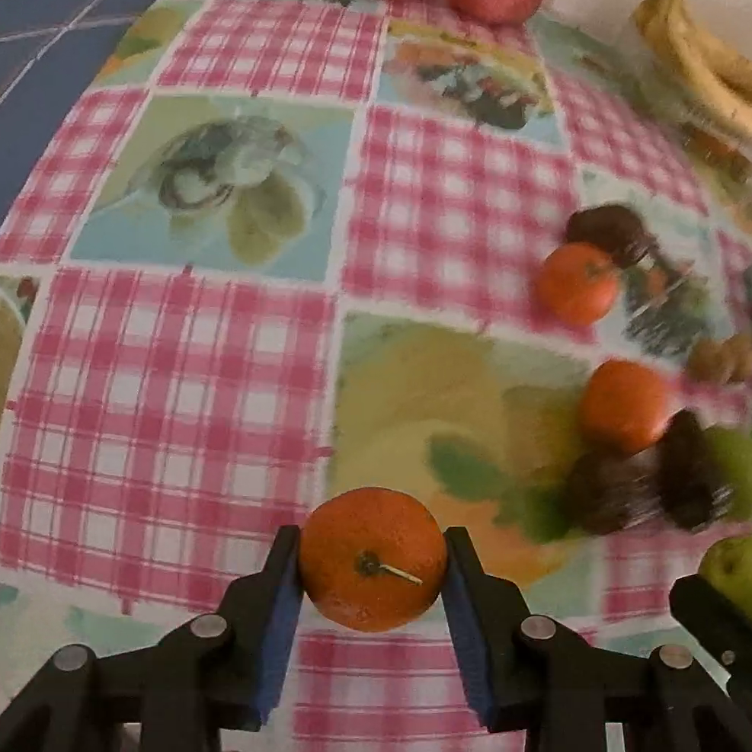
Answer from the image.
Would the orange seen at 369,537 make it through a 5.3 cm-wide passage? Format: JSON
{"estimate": true}
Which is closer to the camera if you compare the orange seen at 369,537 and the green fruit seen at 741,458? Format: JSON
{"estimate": "orange"}
